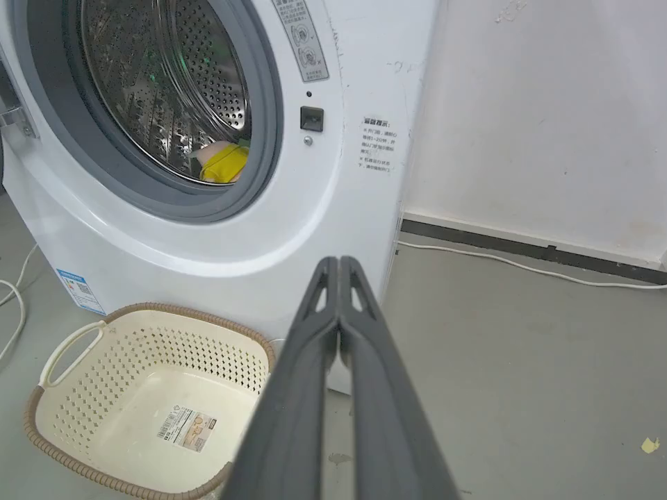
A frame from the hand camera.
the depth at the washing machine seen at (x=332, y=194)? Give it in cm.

That's 34.8 cm.

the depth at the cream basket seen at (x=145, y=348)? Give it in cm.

That's 59.7 cm.

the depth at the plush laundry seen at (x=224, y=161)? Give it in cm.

That's 59.9 cm.

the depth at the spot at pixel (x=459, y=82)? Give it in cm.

That's 72.2 cm.

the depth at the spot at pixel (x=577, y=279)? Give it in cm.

That's 85.8 cm.

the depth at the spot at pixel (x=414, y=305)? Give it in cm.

That's 78.6 cm.

